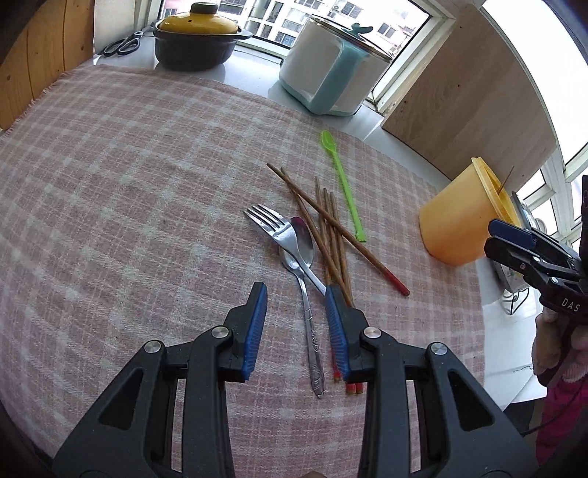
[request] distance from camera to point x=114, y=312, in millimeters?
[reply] 122
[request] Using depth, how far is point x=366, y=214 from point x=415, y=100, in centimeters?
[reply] 32.3
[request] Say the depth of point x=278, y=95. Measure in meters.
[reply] 0.332
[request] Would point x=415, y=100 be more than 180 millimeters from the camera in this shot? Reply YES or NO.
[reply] YES
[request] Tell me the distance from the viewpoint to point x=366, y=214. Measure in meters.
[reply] 0.276
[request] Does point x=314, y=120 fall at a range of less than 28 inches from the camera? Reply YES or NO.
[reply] YES
